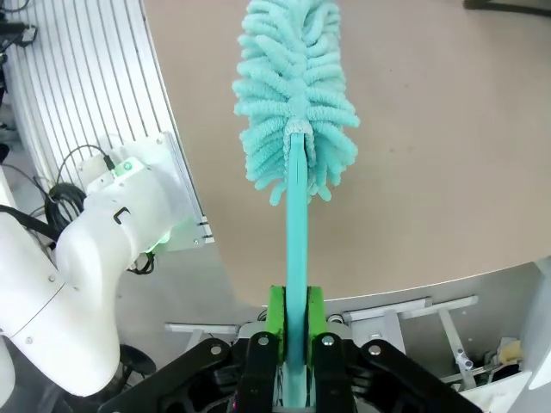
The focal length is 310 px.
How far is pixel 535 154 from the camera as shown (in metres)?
0.33

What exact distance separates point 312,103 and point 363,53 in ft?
0.77

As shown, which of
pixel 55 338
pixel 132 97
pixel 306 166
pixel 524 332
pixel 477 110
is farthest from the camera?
pixel 524 332

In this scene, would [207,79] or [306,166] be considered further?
[207,79]

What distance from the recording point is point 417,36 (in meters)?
0.30

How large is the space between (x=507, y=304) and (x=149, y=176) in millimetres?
1939

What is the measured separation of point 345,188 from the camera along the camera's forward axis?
0.40m

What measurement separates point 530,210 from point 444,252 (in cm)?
16.4

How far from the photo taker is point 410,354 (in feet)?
5.28

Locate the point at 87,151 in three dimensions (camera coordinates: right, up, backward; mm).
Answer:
(-395, 131, -565)

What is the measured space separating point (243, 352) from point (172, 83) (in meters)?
0.36

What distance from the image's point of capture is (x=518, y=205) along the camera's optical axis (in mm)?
366

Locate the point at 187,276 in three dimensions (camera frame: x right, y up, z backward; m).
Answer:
(-0.468, -0.342, -1.600)

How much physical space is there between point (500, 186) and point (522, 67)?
0.17m

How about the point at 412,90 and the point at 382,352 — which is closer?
the point at 382,352

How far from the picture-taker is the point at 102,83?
0.50 metres

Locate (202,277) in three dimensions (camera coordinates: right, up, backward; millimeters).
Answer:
(-378, -340, -1585)

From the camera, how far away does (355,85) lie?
340mm

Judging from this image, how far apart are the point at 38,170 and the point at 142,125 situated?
1.137ft

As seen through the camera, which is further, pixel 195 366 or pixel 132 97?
pixel 132 97

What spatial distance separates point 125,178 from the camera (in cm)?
50.4

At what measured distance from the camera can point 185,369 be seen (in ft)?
0.29

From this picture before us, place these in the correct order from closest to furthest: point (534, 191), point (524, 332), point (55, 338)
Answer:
1. point (55, 338)
2. point (534, 191)
3. point (524, 332)
